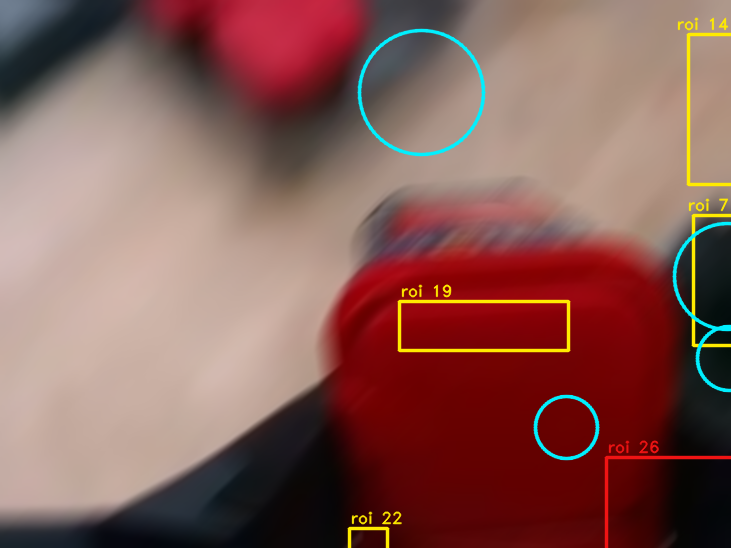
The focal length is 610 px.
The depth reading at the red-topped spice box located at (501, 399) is 78 mm.
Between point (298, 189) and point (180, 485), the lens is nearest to point (180, 485).
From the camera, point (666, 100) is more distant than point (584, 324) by 336 mm.
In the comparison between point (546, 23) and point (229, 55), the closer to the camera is point (229, 55).
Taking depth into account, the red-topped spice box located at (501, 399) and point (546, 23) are 394 mm apart.
